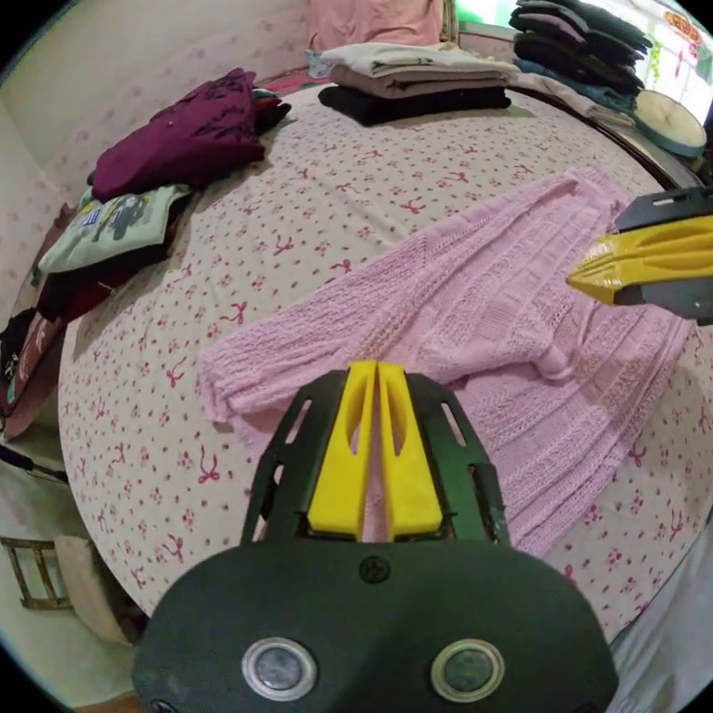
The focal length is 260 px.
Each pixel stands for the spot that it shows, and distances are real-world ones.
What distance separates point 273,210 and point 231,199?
0.387ft

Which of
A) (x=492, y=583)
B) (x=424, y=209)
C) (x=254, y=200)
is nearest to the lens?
(x=492, y=583)

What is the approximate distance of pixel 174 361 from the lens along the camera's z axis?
264 millimetres

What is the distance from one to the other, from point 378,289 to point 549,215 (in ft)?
0.77

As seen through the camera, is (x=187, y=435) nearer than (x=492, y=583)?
No

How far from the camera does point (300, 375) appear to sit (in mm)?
221

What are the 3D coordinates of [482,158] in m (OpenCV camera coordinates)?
(0.189, -0.313, 0.314)

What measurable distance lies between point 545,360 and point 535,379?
1.7 centimetres

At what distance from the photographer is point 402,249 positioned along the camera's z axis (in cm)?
24.5

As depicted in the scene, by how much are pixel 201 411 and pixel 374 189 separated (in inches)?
13.20

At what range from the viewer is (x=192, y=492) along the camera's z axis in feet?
0.67

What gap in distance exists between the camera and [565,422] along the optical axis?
0.15 meters

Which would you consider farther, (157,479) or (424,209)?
(424,209)

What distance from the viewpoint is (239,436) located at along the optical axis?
213 mm

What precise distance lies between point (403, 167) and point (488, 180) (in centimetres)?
12.5

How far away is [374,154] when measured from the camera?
0.35 m

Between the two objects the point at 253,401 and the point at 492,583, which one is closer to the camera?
the point at 492,583

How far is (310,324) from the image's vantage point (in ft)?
0.78

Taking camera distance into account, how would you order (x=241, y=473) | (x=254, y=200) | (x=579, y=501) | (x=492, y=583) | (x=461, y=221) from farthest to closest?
(x=254, y=200) → (x=461, y=221) → (x=241, y=473) → (x=579, y=501) → (x=492, y=583)

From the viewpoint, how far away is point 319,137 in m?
0.42

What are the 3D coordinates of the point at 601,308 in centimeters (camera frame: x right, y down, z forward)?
(22.7, -4.8, 17.6)

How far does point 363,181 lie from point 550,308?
29.5 cm

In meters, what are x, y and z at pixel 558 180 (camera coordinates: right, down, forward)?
(0.272, -0.248, 0.245)
